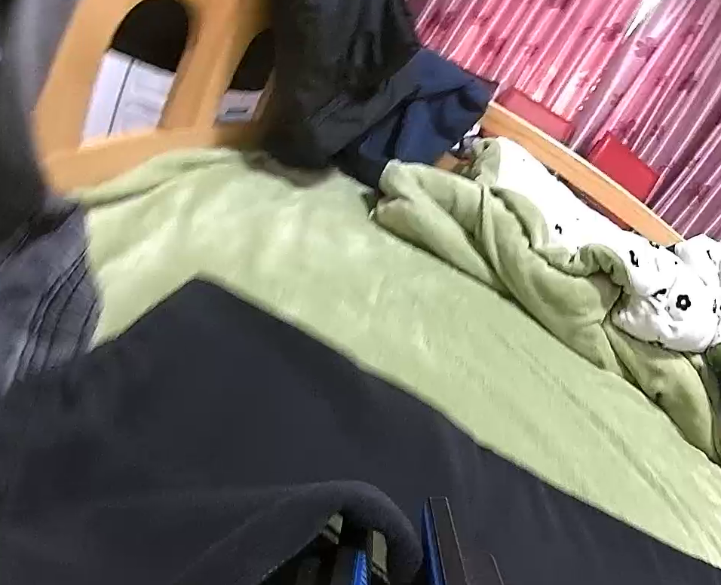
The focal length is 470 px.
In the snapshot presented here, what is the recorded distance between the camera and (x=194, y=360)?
0.946ft

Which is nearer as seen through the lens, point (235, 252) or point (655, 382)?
point (235, 252)

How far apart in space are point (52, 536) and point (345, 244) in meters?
0.49

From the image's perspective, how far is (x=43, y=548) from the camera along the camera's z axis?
132 millimetres

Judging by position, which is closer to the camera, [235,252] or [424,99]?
[235,252]

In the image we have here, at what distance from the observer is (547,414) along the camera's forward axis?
46.1 cm

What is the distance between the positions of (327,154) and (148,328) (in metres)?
0.47

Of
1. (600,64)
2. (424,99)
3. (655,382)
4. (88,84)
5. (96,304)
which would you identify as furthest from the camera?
(600,64)

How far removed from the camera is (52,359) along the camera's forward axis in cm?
23.1

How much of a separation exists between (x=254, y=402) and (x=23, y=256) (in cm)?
19.6

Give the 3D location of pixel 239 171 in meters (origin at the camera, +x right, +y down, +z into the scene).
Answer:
(-0.175, -0.182, 0.650)

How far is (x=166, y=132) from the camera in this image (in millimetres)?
525

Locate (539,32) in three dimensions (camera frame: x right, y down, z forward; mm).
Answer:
(811, -1320, 1891)

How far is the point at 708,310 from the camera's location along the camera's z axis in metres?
0.60

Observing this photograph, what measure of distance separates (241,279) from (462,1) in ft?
7.11

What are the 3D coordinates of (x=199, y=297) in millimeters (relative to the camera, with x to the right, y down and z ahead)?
(-122, 0, 341)

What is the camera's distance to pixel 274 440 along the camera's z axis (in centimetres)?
26.3

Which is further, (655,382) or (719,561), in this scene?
(655,382)

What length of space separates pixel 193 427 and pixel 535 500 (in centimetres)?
26.2

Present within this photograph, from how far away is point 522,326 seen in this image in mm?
635

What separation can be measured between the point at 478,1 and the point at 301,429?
2.31 meters

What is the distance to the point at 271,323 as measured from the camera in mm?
350

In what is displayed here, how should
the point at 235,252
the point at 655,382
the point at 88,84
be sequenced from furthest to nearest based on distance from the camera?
the point at 655,382
the point at 235,252
the point at 88,84
